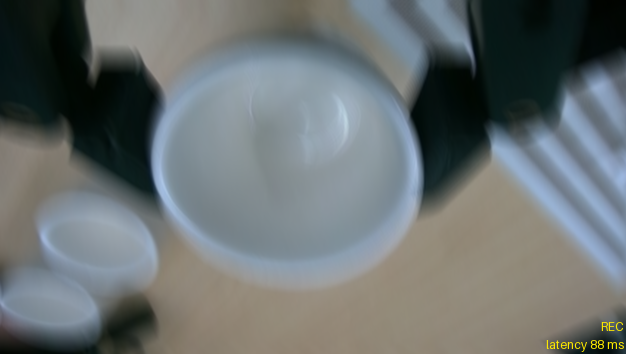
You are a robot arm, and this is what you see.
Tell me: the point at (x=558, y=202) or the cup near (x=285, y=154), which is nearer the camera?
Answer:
Should be the cup near (x=285, y=154).
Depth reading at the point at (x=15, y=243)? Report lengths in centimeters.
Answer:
Maybe 27.1 cm.
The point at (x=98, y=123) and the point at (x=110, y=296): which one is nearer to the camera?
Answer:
The point at (x=98, y=123) is nearer.
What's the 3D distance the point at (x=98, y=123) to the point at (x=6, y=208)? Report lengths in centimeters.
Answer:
Roughly 26.6 cm.
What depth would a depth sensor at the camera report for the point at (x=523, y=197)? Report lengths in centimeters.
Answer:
It's about 26.2 cm away.
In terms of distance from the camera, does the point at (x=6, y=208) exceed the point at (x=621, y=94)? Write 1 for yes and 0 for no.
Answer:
1
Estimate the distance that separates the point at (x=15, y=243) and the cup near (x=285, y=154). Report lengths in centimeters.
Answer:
approx 28.6 cm
